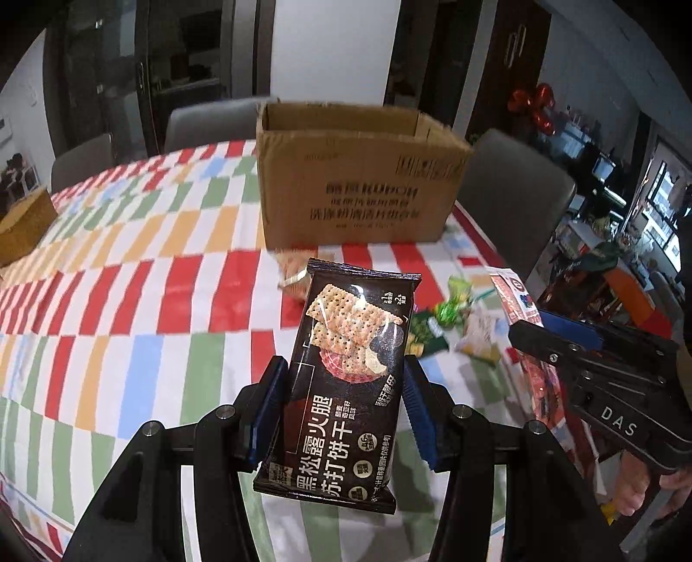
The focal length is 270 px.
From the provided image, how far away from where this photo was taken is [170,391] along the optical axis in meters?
0.19

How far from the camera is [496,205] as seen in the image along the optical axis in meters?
0.67

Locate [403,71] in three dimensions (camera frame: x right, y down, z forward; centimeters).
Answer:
(83.3, -306.5, 262.7)

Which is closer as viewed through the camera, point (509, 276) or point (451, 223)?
point (509, 276)

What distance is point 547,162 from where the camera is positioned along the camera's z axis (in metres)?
0.50

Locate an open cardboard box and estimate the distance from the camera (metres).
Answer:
(354, 186), 0.258 metres

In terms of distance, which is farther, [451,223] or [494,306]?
[451,223]

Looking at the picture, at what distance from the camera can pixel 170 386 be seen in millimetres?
192

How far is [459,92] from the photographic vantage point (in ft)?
6.30

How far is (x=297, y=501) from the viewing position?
0.15 m

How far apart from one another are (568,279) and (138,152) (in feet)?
6.98

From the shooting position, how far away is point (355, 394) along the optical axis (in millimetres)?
105

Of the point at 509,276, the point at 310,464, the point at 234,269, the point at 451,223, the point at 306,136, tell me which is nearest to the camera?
the point at 310,464

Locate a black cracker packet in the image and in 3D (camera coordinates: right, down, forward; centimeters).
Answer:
(350, 345), at (0.4, 2.2, 11.5)

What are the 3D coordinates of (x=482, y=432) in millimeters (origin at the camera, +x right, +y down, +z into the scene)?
(42, 42, 64)

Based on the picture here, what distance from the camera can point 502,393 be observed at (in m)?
0.22

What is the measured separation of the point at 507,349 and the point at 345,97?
1.38 meters

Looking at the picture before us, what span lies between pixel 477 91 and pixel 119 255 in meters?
2.70

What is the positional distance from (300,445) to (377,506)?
0.04 metres

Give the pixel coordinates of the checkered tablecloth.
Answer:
(130, 268)
